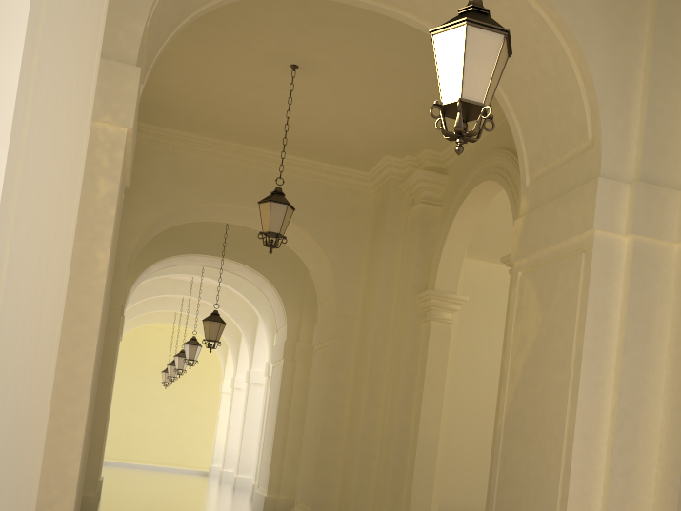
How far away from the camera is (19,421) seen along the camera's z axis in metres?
1.78

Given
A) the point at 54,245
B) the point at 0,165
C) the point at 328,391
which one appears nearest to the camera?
the point at 0,165

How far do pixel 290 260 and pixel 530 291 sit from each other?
12268 mm

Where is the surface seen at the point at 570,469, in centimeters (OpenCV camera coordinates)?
(179, 165, 626)

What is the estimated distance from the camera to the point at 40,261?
5.96ft

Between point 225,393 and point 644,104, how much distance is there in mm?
29787

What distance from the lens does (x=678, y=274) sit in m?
6.65

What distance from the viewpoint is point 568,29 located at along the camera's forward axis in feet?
23.0

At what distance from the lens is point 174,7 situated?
22.8ft

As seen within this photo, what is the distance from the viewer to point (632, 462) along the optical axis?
6291 mm

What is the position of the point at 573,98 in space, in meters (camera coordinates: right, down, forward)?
(1.96, -1.29, 7.23)

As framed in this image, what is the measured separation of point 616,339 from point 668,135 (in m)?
1.72

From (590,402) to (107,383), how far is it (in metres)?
9.30

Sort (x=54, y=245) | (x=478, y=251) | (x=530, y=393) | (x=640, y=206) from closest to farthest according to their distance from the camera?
(x=54, y=245), (x=640, y=206), (x=530, y=393), (x=478, y=251)

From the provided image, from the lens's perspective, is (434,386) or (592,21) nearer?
(592,21)

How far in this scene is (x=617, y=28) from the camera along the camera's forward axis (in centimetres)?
710

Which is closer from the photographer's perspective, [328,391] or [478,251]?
[328,391]

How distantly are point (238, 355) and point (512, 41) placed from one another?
25.2 meters

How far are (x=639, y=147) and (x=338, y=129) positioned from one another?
7.21 m

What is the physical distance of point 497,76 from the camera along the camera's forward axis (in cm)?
487

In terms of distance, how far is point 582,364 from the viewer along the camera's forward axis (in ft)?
21.2

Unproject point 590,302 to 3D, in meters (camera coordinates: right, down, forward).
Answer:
(1.98, 0.36, 6.57)

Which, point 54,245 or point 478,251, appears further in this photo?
point 478,251
